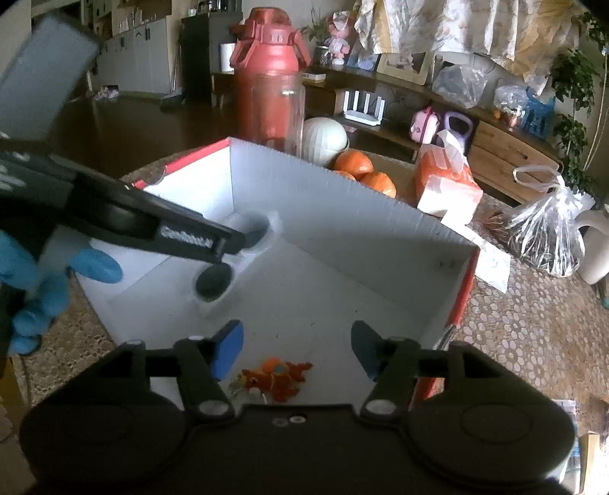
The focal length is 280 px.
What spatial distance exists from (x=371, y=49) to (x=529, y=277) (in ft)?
5.432

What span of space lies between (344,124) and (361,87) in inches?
10.96

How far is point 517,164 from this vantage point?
3.485 feet

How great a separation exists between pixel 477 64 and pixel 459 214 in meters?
1.448

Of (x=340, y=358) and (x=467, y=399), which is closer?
(x=467, y=399)

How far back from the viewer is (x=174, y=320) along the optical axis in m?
0.248

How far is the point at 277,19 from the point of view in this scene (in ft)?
0.973

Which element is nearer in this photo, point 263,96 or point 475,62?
point 263,96

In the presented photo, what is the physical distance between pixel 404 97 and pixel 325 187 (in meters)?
1.657

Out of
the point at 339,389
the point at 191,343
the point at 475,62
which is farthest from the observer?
the point at 475,62

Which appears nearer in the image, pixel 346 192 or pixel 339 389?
pixel 339 389

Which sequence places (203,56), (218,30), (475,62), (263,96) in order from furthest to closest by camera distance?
1. (203,56)
2. (218,30)
3. (475,62)
4. (263,96)

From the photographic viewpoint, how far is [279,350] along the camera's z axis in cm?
23.5

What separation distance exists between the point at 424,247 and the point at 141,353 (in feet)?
0.707

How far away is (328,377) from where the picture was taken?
0.219m

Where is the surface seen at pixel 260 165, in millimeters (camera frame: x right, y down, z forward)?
(-41, -100, 290)

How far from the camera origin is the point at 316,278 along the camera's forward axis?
0.292m

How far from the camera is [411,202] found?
1.341ft

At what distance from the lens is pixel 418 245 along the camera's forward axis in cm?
22.4

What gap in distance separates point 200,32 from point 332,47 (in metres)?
1.138

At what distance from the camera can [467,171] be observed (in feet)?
1.227

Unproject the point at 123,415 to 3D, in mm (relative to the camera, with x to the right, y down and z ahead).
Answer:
(-38, 34, 47)

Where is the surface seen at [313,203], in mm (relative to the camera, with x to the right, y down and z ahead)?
(14, -55, 273)
